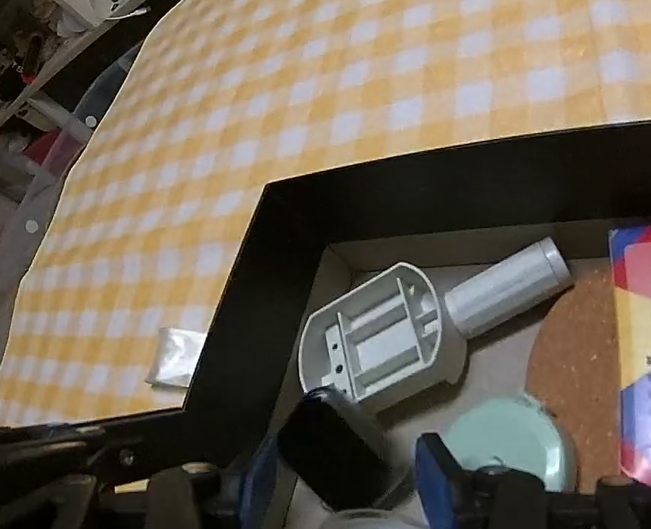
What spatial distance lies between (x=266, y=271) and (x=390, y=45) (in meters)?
0.19

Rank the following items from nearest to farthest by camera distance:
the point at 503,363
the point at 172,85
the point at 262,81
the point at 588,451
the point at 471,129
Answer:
1. the point at 588,451
2. the point at 503,363
3. the point at 471,129
4. the point at 262,81
5. the point at 172,85

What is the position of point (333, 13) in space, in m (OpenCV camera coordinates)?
(0.004, -0.183, 0.382)

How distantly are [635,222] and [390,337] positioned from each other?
102 mm

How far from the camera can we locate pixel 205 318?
0.31 m

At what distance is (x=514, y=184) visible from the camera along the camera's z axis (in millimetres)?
181

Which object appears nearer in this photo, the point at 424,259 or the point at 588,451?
the point at 588,451

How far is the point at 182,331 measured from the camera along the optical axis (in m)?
0.31

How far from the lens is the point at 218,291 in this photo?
31.8 cm

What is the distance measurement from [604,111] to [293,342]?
170mm

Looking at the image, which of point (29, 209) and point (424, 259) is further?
point (29, 209)

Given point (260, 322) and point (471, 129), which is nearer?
point (260, 322)

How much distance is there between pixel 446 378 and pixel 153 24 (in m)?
0.84

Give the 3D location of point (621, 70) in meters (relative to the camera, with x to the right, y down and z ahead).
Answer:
(0.135, -0.093, 0.225)

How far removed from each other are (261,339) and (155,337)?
0.466 ft

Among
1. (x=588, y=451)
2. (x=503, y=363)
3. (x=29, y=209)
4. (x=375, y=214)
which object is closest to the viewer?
(x=588, y=451)

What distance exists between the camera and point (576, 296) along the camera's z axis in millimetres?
187

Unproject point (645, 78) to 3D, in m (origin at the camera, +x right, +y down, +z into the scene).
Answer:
(0.143, -0.087, 0.216)

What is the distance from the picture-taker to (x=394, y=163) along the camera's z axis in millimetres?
192

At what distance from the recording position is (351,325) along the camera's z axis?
0.23 m

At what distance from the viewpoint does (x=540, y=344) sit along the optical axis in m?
0.19

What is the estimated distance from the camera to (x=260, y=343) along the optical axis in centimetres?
21.3

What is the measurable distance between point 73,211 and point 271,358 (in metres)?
0.35
